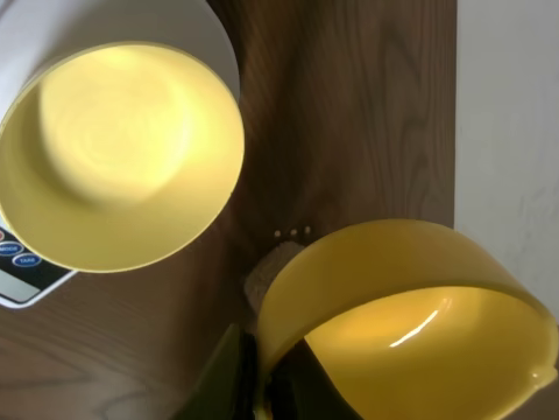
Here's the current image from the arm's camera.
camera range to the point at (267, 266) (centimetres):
41.1
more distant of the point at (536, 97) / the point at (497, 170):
point at (497, 170)
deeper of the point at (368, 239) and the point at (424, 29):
point at (424, 29)
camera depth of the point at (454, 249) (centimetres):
8.1
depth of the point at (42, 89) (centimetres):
17.0
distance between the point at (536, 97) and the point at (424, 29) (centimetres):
15.2
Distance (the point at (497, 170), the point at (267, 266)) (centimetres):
38.8
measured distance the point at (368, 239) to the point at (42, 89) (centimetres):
16.9
